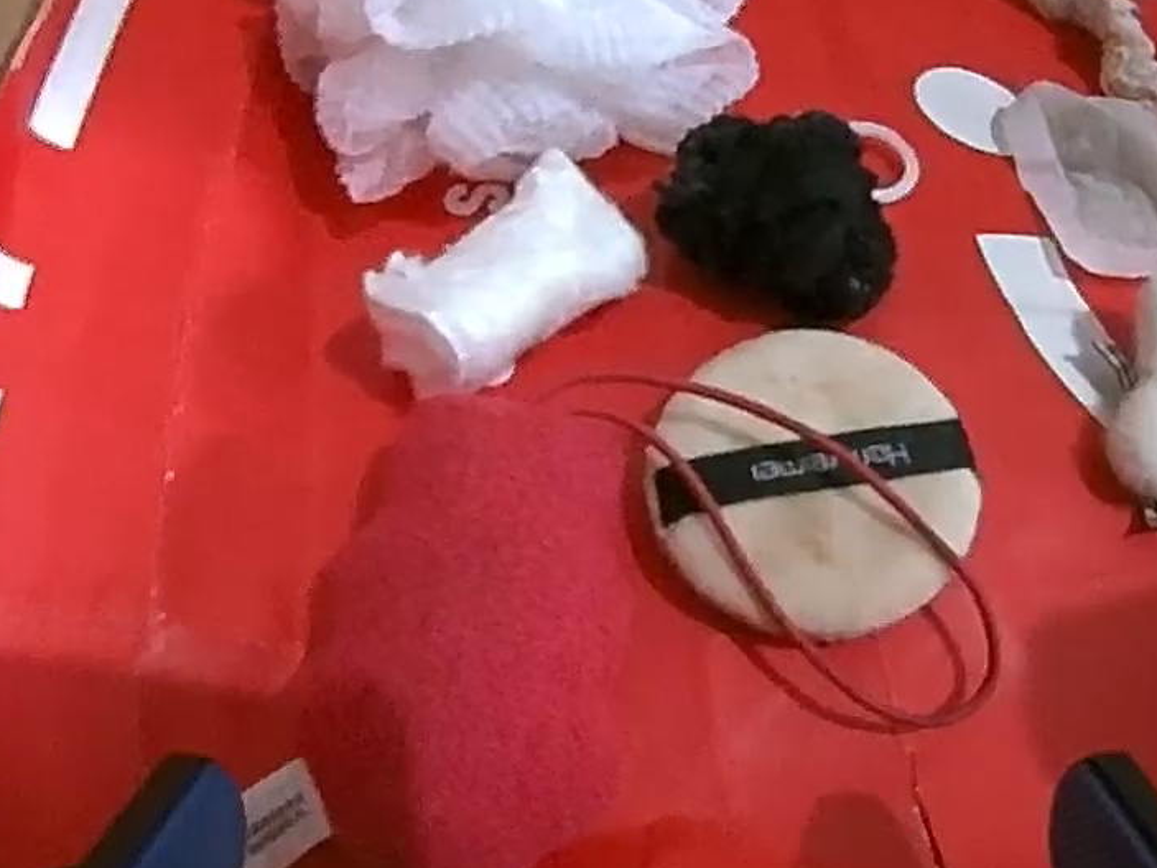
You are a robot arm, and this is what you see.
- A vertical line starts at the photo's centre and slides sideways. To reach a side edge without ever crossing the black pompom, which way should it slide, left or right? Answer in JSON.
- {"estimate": "left"}
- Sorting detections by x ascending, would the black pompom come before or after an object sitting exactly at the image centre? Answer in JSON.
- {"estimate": "after"}
